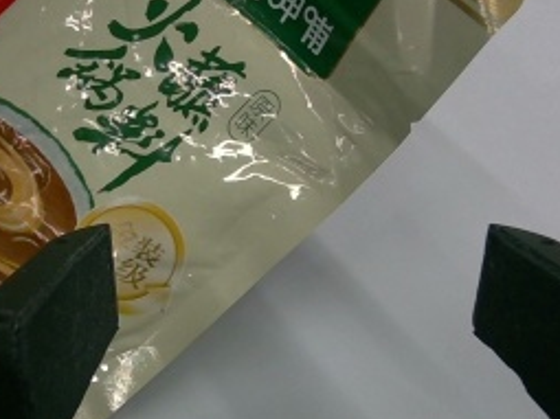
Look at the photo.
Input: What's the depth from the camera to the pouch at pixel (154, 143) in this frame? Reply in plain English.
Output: The estimated depth of the pouch at pixel (154, 143) from the camera is 5.2 in.
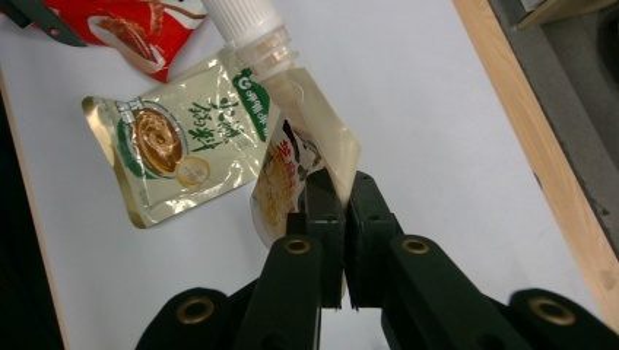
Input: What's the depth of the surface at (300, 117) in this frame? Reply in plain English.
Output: The estimated depth of the surface at (300, 117) from the camera is 3.9 in.
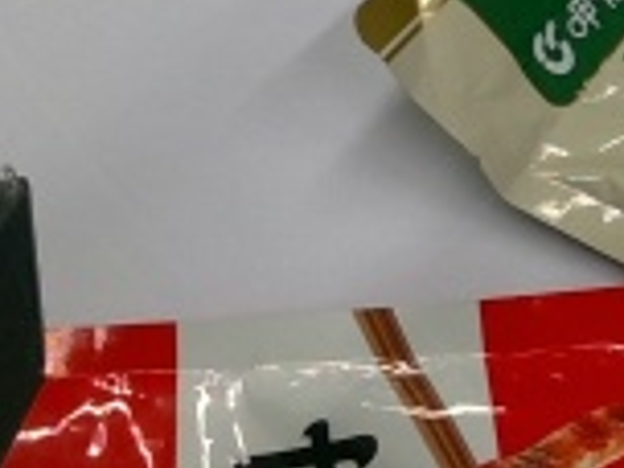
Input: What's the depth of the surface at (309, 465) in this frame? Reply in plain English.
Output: The estimated depth of the surface at (309, 465) from the camera is 6.3 in.
